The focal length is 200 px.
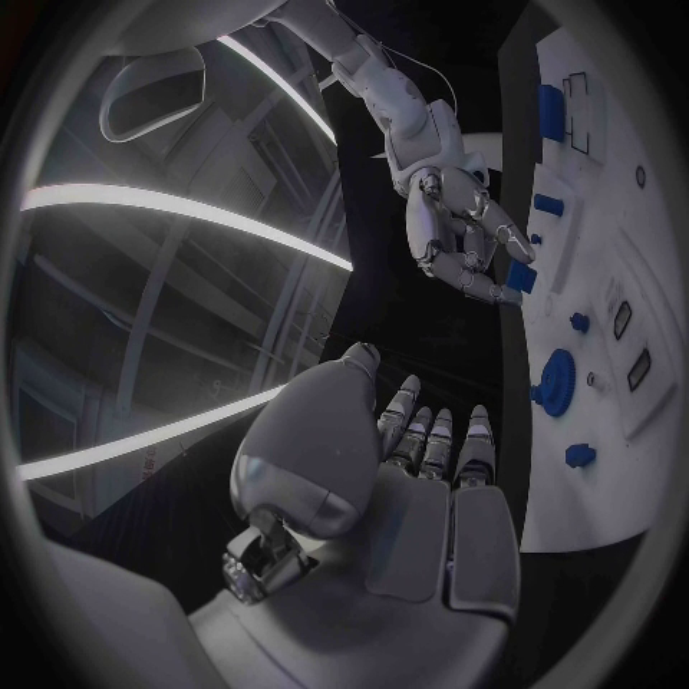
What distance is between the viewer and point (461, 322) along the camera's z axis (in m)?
1.13

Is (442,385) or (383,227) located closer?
(442,385)

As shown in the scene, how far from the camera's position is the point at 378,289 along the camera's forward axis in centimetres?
159.2

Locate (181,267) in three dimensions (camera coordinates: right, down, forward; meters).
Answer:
(-1.722, -0.655, 1.510)

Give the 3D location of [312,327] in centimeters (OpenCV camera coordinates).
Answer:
(-56.4, -23.8, 303.5)

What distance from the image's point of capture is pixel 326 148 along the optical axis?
237.2cm

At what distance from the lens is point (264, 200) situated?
2142mm

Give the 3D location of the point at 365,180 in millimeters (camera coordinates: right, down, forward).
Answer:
(129, -982, 1226)

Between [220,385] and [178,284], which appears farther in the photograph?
[220,385]

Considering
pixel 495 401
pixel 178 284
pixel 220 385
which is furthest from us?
pixel 220 385

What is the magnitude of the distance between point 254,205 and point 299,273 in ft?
3.14

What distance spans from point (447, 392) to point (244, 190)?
2721mm

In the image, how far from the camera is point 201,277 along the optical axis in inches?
66.56

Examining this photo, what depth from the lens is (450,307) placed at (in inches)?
47.13

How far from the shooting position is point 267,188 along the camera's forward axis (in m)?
2.12

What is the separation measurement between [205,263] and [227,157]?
43.75 inches

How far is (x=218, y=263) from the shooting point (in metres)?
1.84

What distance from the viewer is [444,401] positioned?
0.96 m

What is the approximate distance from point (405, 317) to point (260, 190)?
224.1cm

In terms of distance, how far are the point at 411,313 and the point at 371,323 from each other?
324 millimetres

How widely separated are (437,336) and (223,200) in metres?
2.53

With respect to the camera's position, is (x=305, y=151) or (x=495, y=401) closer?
(x=495, y=401)

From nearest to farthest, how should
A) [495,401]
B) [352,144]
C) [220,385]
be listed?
[495,401], [352,144], [220,385]
